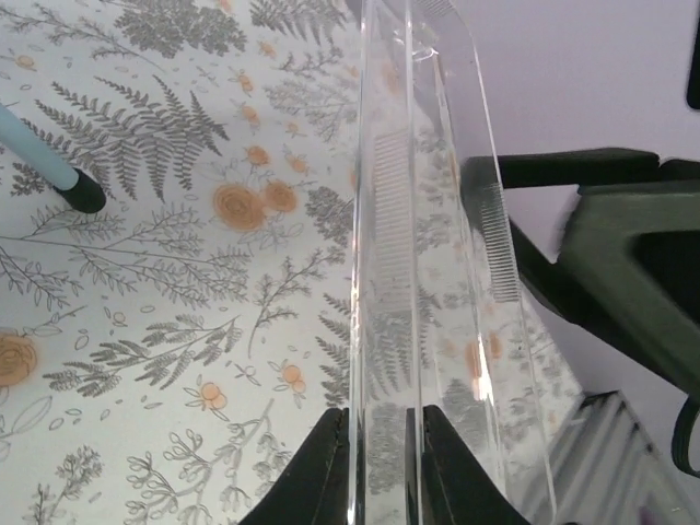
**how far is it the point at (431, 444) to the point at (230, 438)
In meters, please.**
approximately 0.239 m

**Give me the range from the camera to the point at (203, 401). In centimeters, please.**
approximately 28.4 cm

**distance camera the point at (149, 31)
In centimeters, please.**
approximately 38.3 cm

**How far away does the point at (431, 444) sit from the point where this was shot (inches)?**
approximately 2.9 in

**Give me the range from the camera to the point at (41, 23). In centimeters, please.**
approximately 33.0 cm

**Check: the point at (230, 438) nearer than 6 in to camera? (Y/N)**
N

